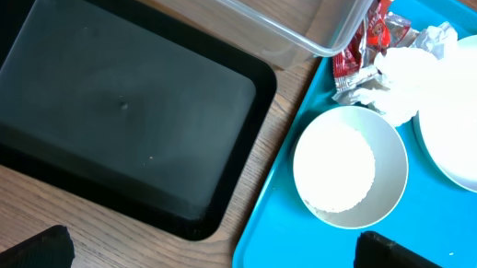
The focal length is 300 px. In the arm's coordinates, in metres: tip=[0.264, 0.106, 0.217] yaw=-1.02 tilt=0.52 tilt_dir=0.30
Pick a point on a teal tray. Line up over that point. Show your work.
Teal tray: at (447, 222)
Spot straight below the gripper: (184, 178)
Gap right in the image ≈ 0.314 m
Gap up in the image ≈ -0.054 m
Image right, in the arm's axes = (cos(yaw), sin(yaw)) = (cos(-1.02), sin(-1.02)) = (0.523, -0.852)
Image up, in the arm's axes = (-sin(yaw), cos(yaw)) = (0.852, 0.523)
Move = gap right * image right + gap up * image up = 0.314 * (0.523, -0.852) + (-0.054) * (0.852, 0.523) = (0.118, -0.296) m
New position = tip + move = (0.264, 0.106) + (0.118, -0.296) = (0.382, -0.190) m
Distance to move = sqrt(0.118^2 + (-0.296)^2) = 0.319 m
Lined up before the move (within 0.02 m)? 0.319 >= 0.02, so no
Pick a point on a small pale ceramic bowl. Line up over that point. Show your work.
Small pale ceramic bowl: at (357, 117)
Spot straight below the gripper: (184, 178)
Gap right in the image ≈ 0.178 m
Gap up in the image ≈ 0.066 m
Image right, in the arm's axes = (cos(yaw), sin(yaw)) = (cos(-1.02), sin(-1.02)) = (0.523, -0.852)
Image up, in the arm's axes = (-sin(yaw), cos(yaw)) = (0.852, 0.523)
Move = gap right * image right + gap up * image up = 0.178 * (0.523, -0.852) + 0.066 * (0.852, 0.523) = (0.149, -0.117) m
New position = tip + move = (0.264, 0.106) + (0.149, -0.117) = (0.413, -0.011) m
Distance to move = sqrt(0.149^2 + (-0.117)^2) = 0.189 m
Lined up before the move (within 0.02 m)? 0.189 >= 0.02, so no
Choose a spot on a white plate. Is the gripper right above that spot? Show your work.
White plate: at (462, 118)
Spot straight below the gripper: (184, 178)
Gap right in the image ≈ 0.336 m
Gap up in the image ≈ 0.071 m
Image right, in the arm's axes = (cos(yaw), sin(yaw)) = (cos(-1.02), sin(-1.02)) = (0.523, -0.852)
Image up, in the arm's axes = (-sin(yaw), cos(yaw)) = (0.852, 0.523)
Move = gap right * image right + gap up * image up = 0.336 * (0.523, -0.852) + 0.071 * (0.852, 0.523) = (0.236, -0.249) m
New position = tip + move = (0.264, 0.106) + (0.236, -0.249) = (0.500, -0.143) m
Distance to move = sqrt(0.236^2 + (-0.249)^2) = 0.343 m
Lined up (within 0.02 m)? 0.343 >= 0.02, so no
